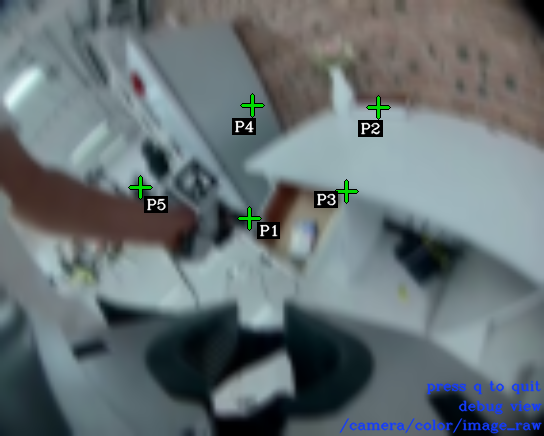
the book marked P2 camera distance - 45.6 cm
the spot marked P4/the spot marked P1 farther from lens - the spot marked P4
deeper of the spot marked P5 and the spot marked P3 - the spot marked P5
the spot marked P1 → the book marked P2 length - 64.9 cm
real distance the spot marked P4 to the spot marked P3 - 90.1 cm
